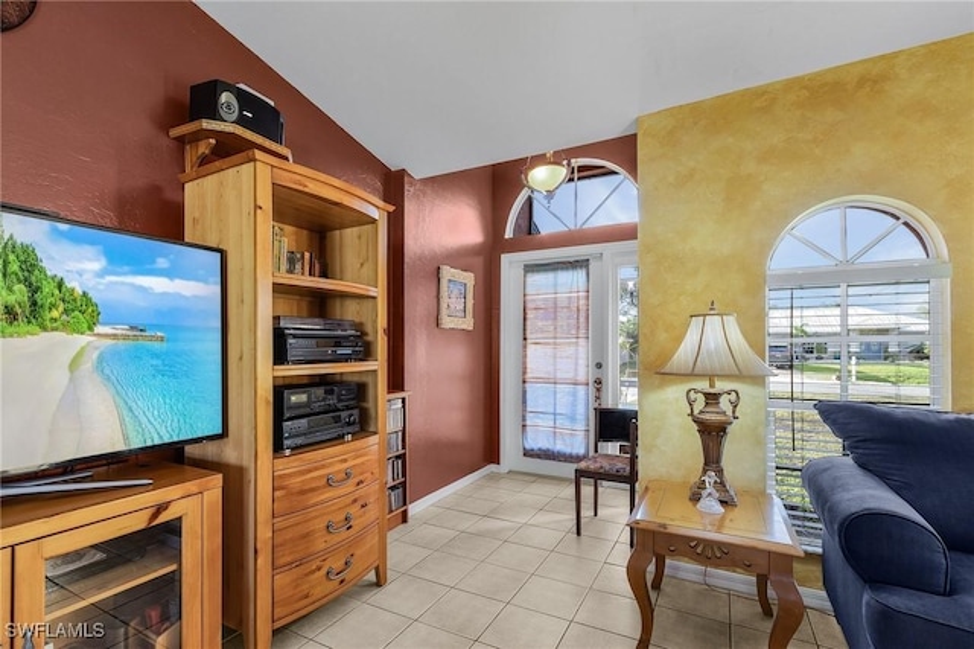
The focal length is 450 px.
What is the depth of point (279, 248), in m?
2.02
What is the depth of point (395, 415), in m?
2.96
